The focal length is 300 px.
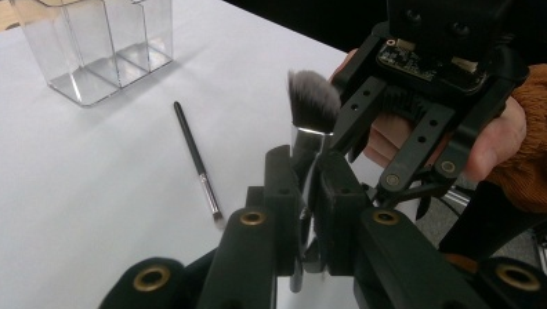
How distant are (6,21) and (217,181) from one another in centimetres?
37.1

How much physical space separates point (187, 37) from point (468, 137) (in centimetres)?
38.5

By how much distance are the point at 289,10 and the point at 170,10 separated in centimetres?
56.0

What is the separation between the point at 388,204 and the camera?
12.7cm

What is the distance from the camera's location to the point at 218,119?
324mm

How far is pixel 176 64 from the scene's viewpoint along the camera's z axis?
1.215ft

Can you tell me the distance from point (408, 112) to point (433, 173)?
0.145 ft

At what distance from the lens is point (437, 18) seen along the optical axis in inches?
4.97

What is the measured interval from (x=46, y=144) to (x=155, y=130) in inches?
3.54

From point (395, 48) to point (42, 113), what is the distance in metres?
0.306

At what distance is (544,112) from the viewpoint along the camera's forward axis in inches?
7.08

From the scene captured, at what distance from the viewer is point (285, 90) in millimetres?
382

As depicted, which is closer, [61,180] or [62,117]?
[61,180]

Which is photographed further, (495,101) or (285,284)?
(285,284)

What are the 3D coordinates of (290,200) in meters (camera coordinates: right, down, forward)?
(0.004, 0.011, 0.074)

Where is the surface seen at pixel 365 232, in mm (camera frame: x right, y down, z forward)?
(20, 17, 64)

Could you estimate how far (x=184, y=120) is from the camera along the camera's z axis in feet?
0.999

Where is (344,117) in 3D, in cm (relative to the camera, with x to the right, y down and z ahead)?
(3.5, -1.8, 14.7)

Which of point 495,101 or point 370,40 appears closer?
point 495,101

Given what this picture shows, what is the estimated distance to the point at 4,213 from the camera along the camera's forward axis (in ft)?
0.704

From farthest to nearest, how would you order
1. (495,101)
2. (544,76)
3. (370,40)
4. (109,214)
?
1. (109,214)
2. (544,76)
3. (370,40)
4. (495,101)

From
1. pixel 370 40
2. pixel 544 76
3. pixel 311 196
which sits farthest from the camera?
pixel 544 76

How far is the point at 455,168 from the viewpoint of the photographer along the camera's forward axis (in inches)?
4.73
